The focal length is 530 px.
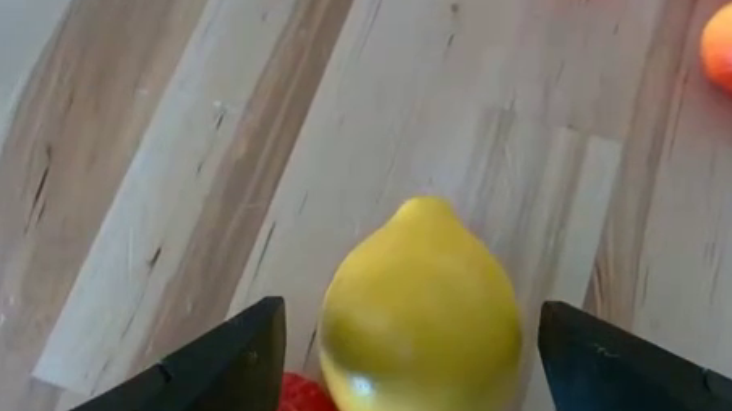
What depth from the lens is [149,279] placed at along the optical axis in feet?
0.463

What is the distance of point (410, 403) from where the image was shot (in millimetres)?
94

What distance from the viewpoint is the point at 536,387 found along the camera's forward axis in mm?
128

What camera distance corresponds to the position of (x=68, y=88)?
0.526 ft

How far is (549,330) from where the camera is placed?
10.0cm

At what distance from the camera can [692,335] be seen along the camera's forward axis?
13.0 cm

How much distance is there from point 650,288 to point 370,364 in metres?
0.082

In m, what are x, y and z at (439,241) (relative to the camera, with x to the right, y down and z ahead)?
(0.015, 0.007, 0.106)

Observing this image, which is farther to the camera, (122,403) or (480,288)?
(480,288)

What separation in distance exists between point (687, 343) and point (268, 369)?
0.346 feet

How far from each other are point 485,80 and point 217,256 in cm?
9.1

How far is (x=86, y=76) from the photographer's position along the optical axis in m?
0.161

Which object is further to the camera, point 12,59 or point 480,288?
point 12,59

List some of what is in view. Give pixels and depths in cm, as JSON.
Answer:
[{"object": "bench", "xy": [38, 136], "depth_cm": 15.6}, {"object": "lemon", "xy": [420, 345], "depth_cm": 9.4}]

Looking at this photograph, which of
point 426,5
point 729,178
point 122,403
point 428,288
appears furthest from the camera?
point 426,5

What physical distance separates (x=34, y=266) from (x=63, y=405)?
0.039 metres

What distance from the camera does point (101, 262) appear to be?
0.470 ft

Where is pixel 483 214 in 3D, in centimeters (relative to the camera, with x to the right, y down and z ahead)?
(3.2, 0.3, 14.2)
